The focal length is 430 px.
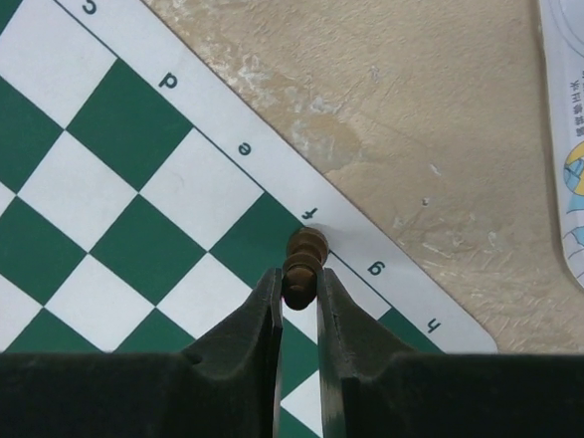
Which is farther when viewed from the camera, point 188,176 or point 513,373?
point 188,176

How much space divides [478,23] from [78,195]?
169mm

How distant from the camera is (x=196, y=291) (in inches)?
7.47

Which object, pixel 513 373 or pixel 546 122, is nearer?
pixel 513 373

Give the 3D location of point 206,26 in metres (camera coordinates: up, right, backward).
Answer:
(0.070, -0.031, -0.161)

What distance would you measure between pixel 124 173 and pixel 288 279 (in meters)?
0.09

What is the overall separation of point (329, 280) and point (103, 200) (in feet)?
0.35

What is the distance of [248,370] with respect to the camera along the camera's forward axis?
6.4 cm

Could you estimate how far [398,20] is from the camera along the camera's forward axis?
0.16 meters

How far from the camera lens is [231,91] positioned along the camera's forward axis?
0.542 feet

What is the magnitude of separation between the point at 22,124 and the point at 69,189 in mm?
30

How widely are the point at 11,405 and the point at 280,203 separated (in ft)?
0.48

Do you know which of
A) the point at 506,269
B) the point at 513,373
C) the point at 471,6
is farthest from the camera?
the point at 506,269

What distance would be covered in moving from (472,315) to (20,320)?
0.20 m

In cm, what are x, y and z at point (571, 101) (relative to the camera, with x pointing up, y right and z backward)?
(4.4, 10.4, -15.7)

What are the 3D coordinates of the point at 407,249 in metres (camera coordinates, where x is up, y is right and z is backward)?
(-0.013, 0.048, -0.180)

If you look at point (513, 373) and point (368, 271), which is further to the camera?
point (368, 271)

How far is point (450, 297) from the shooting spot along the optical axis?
184mm

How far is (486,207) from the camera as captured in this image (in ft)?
0.57

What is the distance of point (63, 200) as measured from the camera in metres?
0.18

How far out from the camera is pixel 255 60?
16.3 cm

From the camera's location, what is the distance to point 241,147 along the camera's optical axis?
0.561 feet

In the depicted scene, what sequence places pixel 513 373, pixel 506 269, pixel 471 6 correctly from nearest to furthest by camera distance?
pixel 513 373 → pixel 471 6 → pixel 506 269
